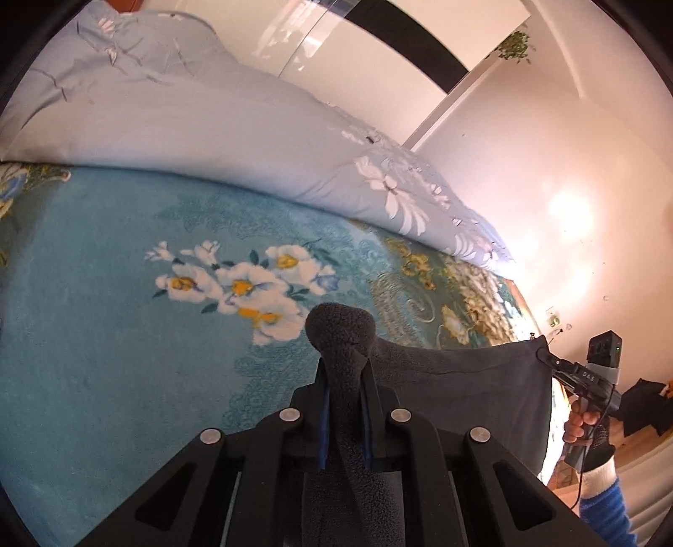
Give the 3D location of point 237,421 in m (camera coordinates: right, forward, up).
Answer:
(-0.085, 0.183, -0.103)

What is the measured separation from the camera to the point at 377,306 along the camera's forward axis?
36.7 centimetres

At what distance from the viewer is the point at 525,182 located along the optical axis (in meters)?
1.819

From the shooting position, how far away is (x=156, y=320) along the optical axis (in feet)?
0.618

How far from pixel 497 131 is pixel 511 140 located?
0.782 ft

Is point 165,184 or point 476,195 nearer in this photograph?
point 165,184

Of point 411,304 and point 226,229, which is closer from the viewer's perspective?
point 226,229

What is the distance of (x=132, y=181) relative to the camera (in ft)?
0.777

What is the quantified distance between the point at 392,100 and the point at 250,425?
1.870m

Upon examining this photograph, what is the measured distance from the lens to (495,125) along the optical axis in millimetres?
2046

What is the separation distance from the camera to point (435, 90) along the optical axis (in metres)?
1.280

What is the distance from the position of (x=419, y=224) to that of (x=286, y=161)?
1.058 ft

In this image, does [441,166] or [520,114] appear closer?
[520,114]

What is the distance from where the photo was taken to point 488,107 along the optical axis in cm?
209.6

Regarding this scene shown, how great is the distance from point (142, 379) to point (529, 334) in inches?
42.43

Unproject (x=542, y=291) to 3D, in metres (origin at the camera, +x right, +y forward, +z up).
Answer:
(1.685, 1.678, 0.040)

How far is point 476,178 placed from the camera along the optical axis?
229.4 centimetres

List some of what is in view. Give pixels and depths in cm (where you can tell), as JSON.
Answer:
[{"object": "blanket", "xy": [125, 336], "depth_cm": 16.2}, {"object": "dark fleece garment", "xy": [454, 366]}]
